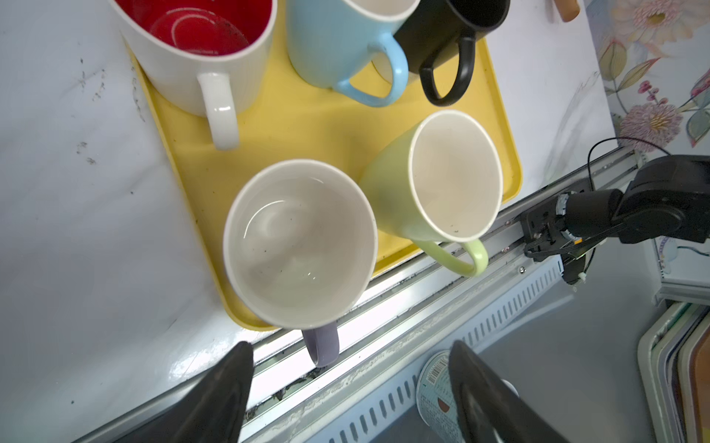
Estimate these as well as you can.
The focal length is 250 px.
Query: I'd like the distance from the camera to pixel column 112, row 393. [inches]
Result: 6.6 inches.
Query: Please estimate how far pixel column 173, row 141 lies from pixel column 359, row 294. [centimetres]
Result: 17.3 centimetres.
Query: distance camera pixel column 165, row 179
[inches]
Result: 7.4 inches.
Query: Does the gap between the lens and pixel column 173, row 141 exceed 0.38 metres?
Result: No.
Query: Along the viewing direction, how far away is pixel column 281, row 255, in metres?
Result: 0.209 metres.
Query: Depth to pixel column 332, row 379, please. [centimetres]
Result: 23.1 centimetres.
